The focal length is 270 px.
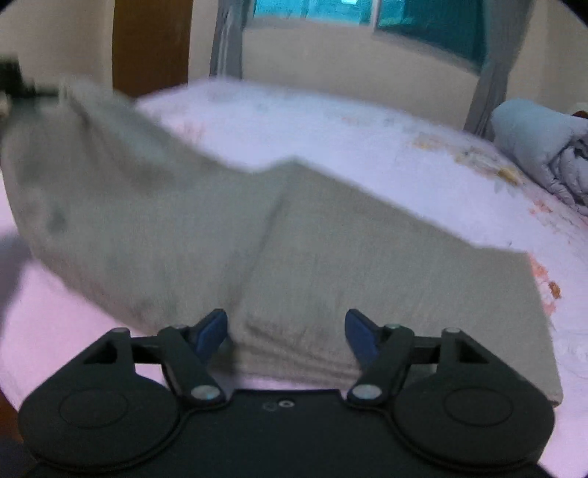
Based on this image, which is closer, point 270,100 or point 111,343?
point 111,343

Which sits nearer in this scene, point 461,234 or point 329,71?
point 461,234

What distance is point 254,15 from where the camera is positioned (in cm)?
125.4

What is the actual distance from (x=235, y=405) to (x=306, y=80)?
1.771 meters

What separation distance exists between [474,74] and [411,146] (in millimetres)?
1388

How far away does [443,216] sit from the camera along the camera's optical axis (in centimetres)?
31.3

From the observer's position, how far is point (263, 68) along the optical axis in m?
1.453

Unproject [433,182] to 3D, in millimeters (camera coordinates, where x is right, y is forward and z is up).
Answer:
(237, 400, 113)

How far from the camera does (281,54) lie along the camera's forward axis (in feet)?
4.541

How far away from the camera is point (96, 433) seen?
1.40 inches

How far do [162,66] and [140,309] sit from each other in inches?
82.28

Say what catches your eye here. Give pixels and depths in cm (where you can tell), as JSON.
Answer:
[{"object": "pale floral bed sheet", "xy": [331, 121], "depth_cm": 60.5}, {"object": "rolled blue-grey duvet", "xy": [544, 147]}, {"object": "beige-grey pants", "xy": [331, 239]}]

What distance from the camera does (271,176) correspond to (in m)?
0.291

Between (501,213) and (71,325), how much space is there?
0.555 meters

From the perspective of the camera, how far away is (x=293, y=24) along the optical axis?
126.0cm

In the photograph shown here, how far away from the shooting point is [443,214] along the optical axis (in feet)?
1.035

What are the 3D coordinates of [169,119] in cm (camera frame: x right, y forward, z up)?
(-26.9, 52.3, 29.4)

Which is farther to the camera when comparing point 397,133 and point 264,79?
point 264,79
